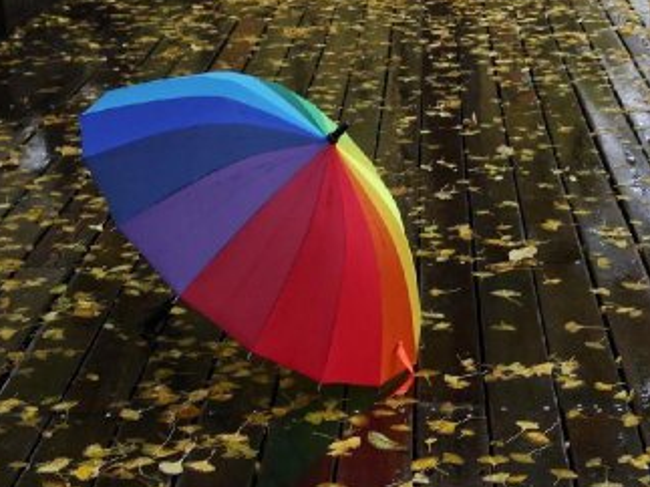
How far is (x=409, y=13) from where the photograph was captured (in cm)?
946

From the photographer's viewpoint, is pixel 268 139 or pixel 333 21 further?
pixel 333 21

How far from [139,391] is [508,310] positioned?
4.13 feet

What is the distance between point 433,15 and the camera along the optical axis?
9390mm

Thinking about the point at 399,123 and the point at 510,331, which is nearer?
the point at 510,331

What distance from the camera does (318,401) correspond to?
403cm

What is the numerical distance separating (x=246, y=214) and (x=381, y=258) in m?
0.39

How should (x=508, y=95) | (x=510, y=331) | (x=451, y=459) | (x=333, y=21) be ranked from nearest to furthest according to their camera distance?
(x=451, y=459)
(x=510, y=331)
(x=508, y=95)
(x=333, y=21)

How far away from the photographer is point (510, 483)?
353 centimetres

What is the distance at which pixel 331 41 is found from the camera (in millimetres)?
8601

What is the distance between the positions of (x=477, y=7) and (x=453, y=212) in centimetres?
436

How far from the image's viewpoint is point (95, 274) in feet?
16.4

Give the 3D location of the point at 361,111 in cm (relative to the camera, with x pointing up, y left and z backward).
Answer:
(67, -18, -704)

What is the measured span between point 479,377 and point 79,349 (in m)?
1.26

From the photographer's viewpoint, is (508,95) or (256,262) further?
(508,95)

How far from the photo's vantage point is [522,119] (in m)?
6.85

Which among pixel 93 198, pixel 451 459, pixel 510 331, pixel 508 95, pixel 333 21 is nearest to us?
pixel 451 459

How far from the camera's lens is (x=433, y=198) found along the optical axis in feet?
18.8

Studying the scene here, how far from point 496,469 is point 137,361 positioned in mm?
1265

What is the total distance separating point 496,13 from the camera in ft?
30.8

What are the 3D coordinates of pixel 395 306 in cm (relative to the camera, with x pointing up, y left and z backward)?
(-18, -20, -387)

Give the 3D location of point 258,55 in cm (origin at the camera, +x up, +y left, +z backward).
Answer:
(111, 39, -826)

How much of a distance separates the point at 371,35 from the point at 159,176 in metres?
5.03
